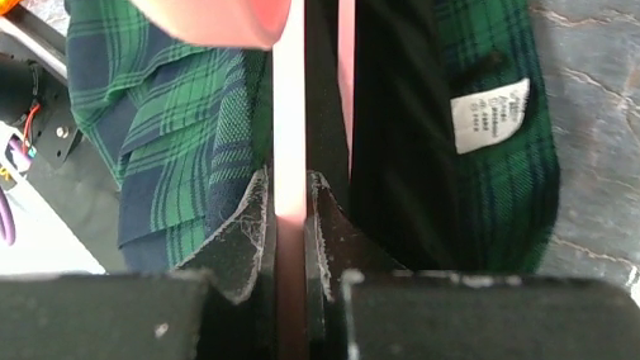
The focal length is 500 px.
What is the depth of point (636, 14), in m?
0.239
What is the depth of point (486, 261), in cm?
22.6
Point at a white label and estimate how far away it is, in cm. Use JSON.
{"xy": [488, 117], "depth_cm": 23.8}
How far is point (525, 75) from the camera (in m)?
0.243
